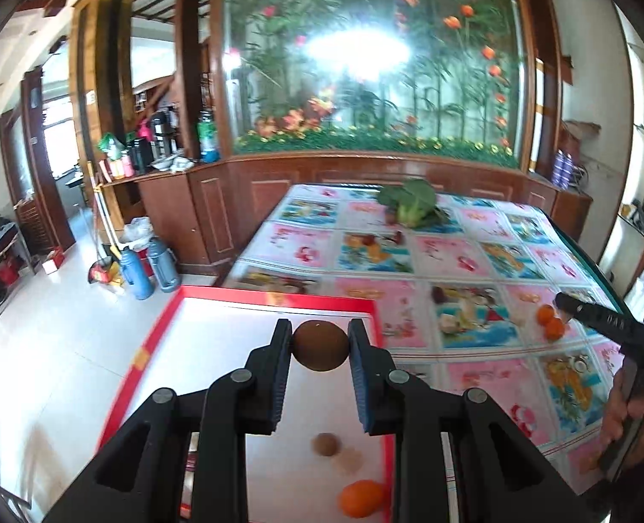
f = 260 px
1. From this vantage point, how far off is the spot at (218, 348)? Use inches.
approx. 10.7 inches
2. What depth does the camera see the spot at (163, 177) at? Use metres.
approx. 1.246 metres
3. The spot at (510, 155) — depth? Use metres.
approx. 1.164 metres
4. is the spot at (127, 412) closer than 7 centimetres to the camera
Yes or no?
no
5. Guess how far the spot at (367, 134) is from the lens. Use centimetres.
approx. 128.4 centimetres
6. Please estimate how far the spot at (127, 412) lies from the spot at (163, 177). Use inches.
approx. 56.3 inches
